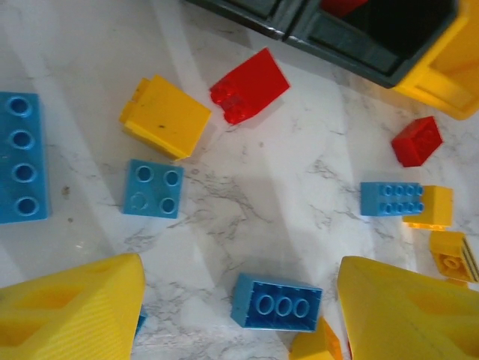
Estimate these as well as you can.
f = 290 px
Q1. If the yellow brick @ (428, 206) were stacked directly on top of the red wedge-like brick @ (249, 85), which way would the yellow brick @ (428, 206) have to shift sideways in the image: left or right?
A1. left

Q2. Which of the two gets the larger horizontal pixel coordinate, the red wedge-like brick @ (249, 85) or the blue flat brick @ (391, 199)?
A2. the blue flat brick

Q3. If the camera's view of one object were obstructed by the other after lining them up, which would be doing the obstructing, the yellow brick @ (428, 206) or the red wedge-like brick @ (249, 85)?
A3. the red wedge-like brick

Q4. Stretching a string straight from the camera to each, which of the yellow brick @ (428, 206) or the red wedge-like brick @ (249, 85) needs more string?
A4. the yellow brick

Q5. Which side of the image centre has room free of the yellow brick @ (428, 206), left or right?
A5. left

